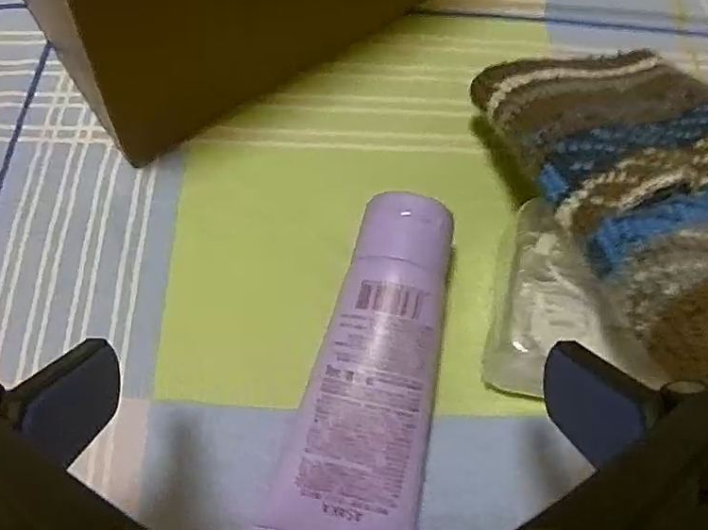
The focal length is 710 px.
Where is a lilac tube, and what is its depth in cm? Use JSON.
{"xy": [347, 478], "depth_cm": 18.2}
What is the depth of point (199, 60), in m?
0.229
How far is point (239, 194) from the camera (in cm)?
24.4
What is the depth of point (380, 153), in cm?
25.6
